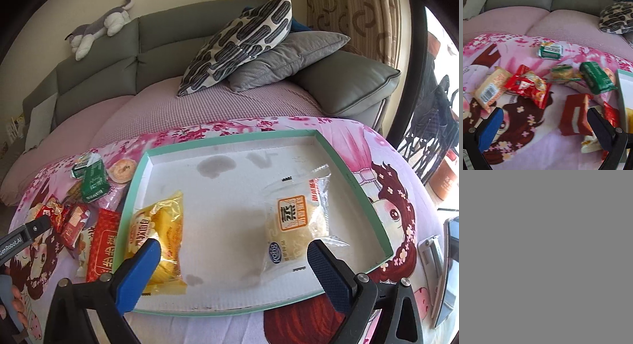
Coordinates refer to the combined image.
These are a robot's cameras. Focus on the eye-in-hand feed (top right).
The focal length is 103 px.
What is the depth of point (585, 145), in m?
0.136
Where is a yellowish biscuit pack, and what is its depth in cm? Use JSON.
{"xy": [563, 71], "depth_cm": 20.5}
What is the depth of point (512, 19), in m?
0.522
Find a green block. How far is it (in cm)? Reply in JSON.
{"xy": [596, 78], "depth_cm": 17.1}
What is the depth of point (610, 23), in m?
0.367
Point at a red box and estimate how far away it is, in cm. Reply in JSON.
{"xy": [576, 115], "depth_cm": 14.8}
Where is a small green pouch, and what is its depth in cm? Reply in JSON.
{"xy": [551, 51], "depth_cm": 25.9}
